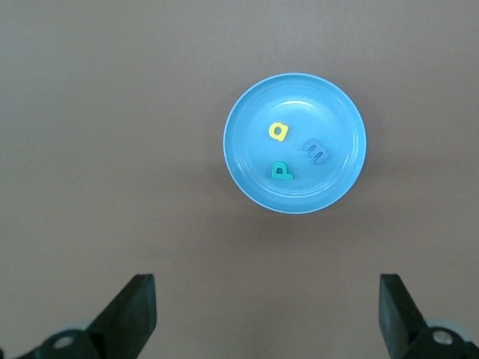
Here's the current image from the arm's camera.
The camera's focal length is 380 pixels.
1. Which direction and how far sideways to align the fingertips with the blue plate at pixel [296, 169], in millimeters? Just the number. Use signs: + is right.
16
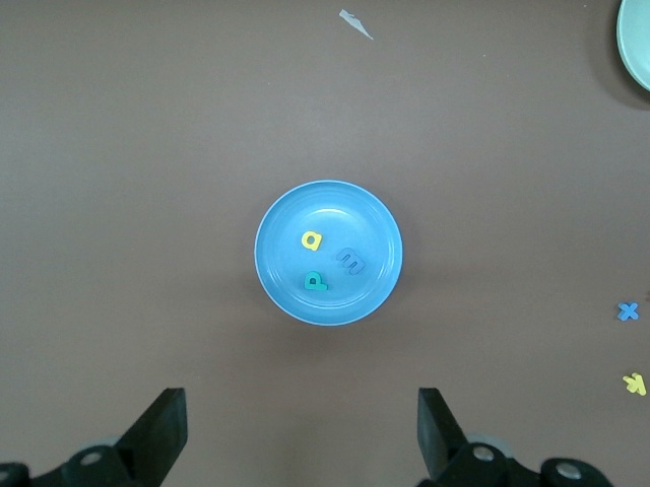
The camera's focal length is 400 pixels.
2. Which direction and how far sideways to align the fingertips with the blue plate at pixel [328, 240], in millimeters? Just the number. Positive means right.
10
